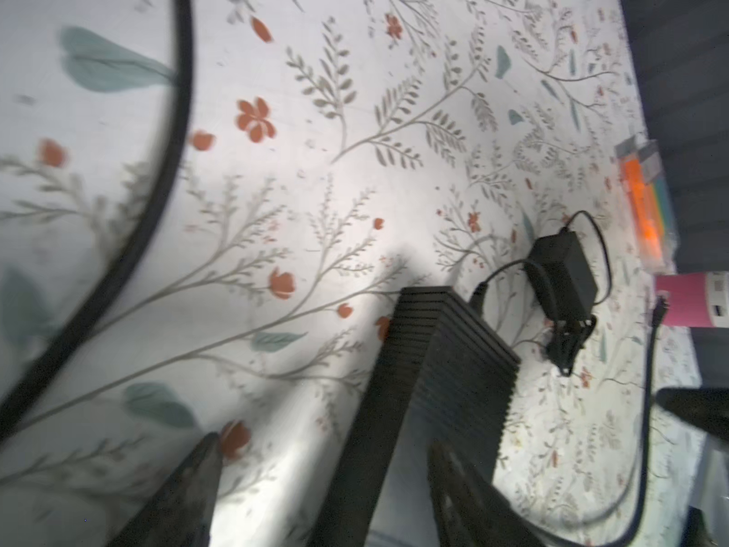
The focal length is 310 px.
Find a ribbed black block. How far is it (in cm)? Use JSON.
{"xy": [444, 373], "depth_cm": 12.5}
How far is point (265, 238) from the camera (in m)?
0.12
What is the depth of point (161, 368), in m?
0.10
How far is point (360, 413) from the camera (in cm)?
13.0
